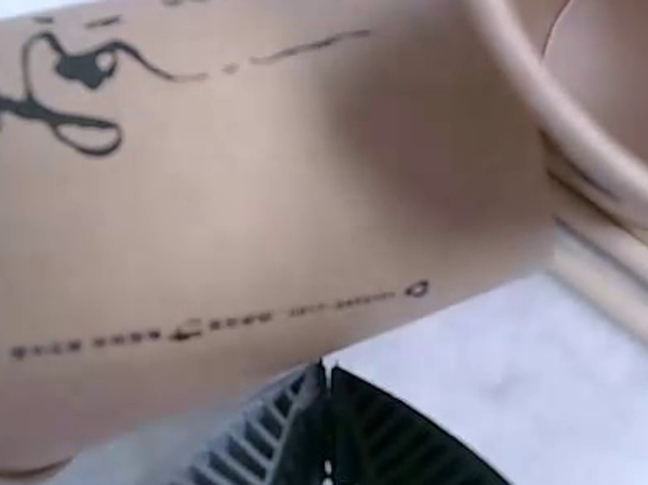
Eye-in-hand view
The 3D distance between pixel (517, 325) and pixel (579, 400) comes to 0.02 meters.
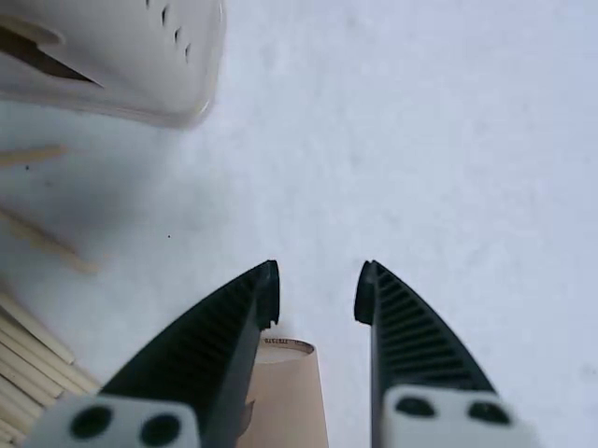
The 3D distance between pixel (317, 289) and pixel (522, 33) comes to 0.16 meters.
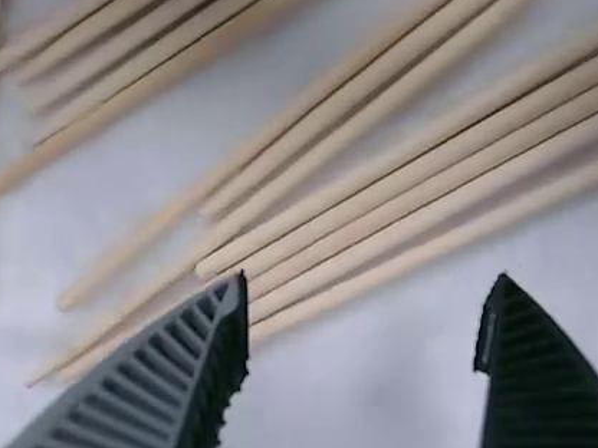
The 3D distance between pixel (316, 418) and pixel (555, 381) comes to 0.10 meters.
